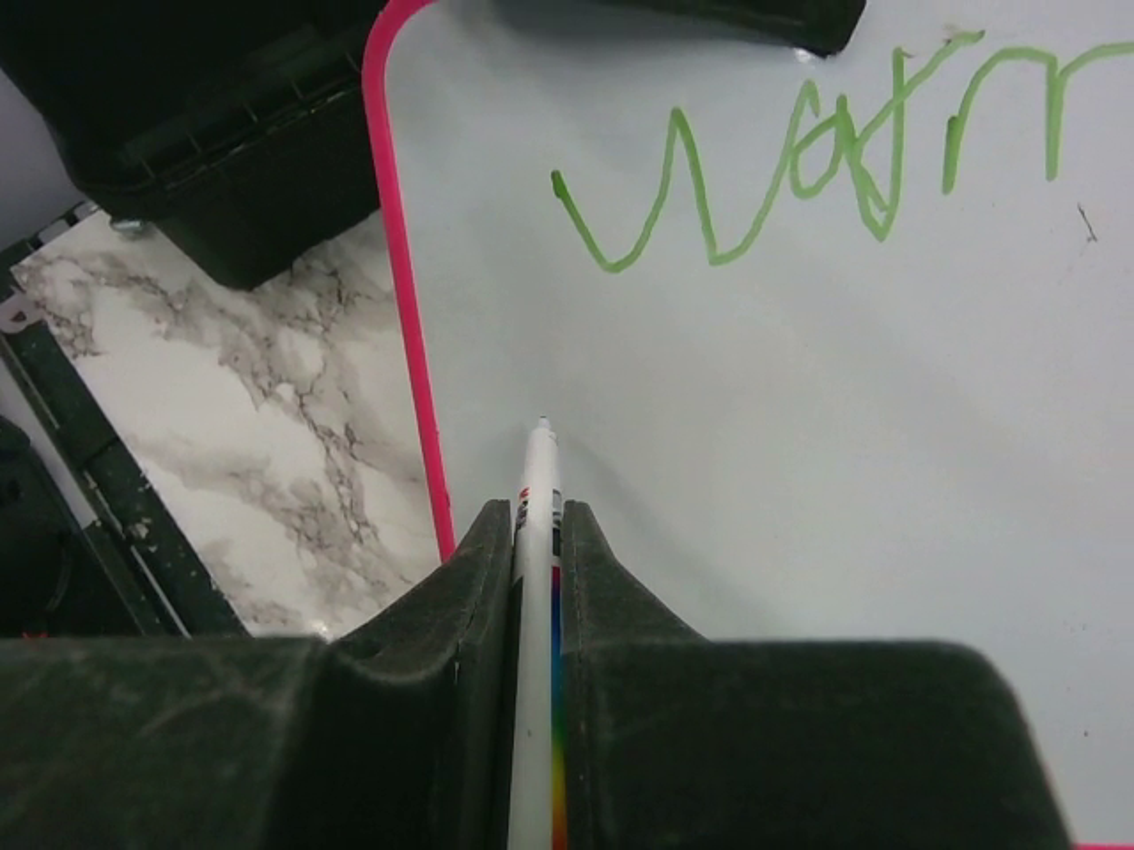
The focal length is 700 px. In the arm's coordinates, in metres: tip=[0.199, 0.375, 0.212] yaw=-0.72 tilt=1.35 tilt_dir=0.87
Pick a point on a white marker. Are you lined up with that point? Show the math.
White marker: pixel (528, 810)
Spot straight below the gripper: (543, 521)
Error right in the picture ~ 0.005 m (measured parallel to the ground, though from here the point appears left of the landing spot)
Error up in the picture ~ -0.054 m
Picture right, in the arm's axes = (cos(yaw), sin(yaw)) = (cos(-0.72), sin(-0.72)) = (0.752, -0.659)
Picture up, in the arm's axes = (-sin(yaw), cos(yaw)) = (0.659, 0.752)
Move = error right * picture right + error up * picture up = 0.005 * (0.752, -0.659) + (-0.054) * (0.659, 0.752) = (-0.032, -0.044) m
Goal = tip + move = (0.199, 0.375) + (-0.032, -0.044) = (0.167, 0.331) m
Length of the move = sqrt((-0.032)**2 + (-0.044)**2) = 0.054 m
Lined up (within 0.02 m)? 0.054 >= 0.02, so no
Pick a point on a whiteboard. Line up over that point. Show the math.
Whiteboard: pixel (808, 301)
Spot straight below the gripper: (543, 521)
Error right in the picture ~ 0.069 m
Error up in the picture ~ 0.064 m
Picture right, in the arm's axes = (cos(yaw), sin(yaw)) = (cos(-0.72), sin(-0.72)) = (0.752, -0.659)
Picture up, in the arm's axes = (-sin(yaw), cos(yaw)) = (0.659, 0.752)
Move = error right * picture right + error up * picture up = 0.069 * (0.752, -0.659) + 0.064 * (0.659, 0.752) = (0.094, 0.003) m
Goal = tip + move = (0.199, 0.375) + (0.094, 0.003) = (0.293, 0.378) m
Length of the move = sqrt(0.094**2 + 0.003**2) = 0.094 m
Lined up to begin with (within 0.02 m)? 0.094 >= 0.02, so no
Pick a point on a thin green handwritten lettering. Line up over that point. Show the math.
Thin green handwritten lettering: pixel (879, 208)
Spot straight below the gripper: (543, 521)
Error right in the picture ~ 0.086 m
Error up in the picture ~ 0.079 m
Picture right, in the arm's axes = (cos(yaw), sin(yaw)) = (cos(-0.72), sin(-0.72)) = (0.752, -0.659)
Picture up, in the arm's axes = (-sin(yaw), cos(yaw)) = (0.659, 0.752)
Move = error right * picture right + error up * picture up = 0.086 * (0.752, -0.659) + 0.079 * (0.659, 0.752) = (0.117, 0.003) m
Goal = tip + move = (0.199, 0.375) + (0.117, 0.003) = (0.316, 0.378) m
Length of the move = sqrt(0.117**2 + 0.003**2) = 0.117 m
Lined up to begin with (within 0.02 m)? 0.117 >= 0.02, so no
